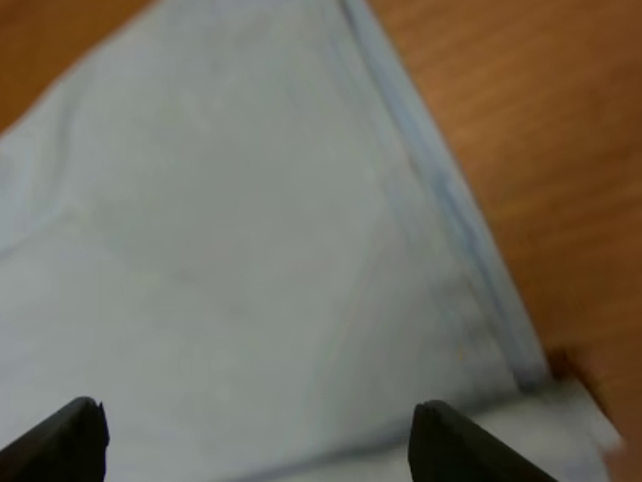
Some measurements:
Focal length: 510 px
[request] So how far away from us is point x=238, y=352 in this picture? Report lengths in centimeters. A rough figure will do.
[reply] approx. 26 cm
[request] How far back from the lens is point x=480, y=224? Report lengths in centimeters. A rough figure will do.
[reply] approx. 24 cm
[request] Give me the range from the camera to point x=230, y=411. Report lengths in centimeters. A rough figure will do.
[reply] approx. 27 cm
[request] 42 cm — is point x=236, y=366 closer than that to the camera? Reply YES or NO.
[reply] YES
